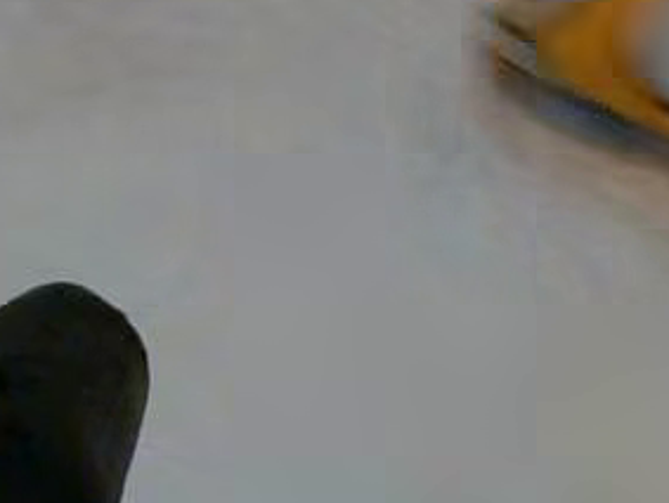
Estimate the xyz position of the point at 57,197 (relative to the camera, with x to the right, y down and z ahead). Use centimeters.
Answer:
(-11.4, -2.2, 40.4)

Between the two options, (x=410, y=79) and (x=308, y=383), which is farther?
(x=410, y=79)

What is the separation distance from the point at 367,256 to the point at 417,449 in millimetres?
89

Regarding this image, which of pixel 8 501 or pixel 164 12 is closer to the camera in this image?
pixel 8 501

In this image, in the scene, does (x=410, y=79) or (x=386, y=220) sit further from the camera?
(x=410, y=79)

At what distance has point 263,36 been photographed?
0.486 meters

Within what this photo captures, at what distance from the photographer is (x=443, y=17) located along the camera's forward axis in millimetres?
485

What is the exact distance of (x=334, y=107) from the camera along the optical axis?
43.3 centimetres

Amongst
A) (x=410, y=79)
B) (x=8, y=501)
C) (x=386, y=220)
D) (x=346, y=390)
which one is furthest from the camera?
(x=410, y=79)

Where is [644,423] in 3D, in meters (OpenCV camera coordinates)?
(0.095, 0.053, 0.291)

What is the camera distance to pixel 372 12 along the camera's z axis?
1.627 ft

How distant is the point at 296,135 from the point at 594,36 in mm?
143

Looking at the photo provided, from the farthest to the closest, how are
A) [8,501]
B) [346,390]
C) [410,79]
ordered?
1. [410,79]
2. [346,390]
3. [8,501]

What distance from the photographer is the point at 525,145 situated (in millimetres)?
400

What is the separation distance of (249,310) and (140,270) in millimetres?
49

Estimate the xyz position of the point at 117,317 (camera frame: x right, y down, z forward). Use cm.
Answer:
(-2.3, 0.7, 10.3)

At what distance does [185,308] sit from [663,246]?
0.572ft

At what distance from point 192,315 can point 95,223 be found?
7.0 centimetres

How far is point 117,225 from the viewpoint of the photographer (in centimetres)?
38.6

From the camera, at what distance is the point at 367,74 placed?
1.479 ft

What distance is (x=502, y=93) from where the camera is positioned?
0.430 m

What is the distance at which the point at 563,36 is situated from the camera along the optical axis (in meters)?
0.441
